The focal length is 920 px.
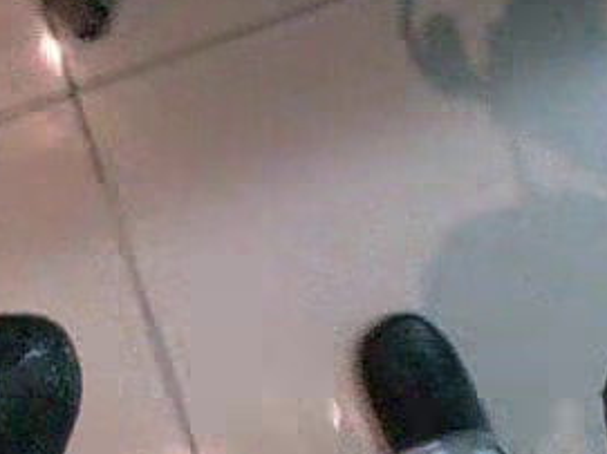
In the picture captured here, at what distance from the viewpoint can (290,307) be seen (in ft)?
2.024

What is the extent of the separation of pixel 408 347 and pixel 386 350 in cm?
1.5

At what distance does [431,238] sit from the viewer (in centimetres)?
61.7

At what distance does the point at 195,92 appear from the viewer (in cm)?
62.4

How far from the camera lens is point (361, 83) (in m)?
0.623

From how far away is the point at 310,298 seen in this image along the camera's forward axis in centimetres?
61.7

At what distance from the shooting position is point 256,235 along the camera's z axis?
62.0 cm

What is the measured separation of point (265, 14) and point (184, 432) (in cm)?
29.1

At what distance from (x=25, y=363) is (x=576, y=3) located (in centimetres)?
59.5

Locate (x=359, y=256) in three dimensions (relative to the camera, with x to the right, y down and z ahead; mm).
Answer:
(38, 20, 618)

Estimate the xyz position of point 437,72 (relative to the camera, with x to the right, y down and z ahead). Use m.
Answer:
(0.090, -0.103, 0.622)

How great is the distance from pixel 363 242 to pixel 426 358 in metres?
0.089

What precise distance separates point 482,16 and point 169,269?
0.893ft

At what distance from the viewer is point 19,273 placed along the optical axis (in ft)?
2.032

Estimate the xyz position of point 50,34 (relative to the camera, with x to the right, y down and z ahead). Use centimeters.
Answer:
(-17.4, -13.2, 62.4)

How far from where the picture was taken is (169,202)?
0.622m

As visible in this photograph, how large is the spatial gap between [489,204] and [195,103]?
0.210m

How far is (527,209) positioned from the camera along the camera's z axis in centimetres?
61.7
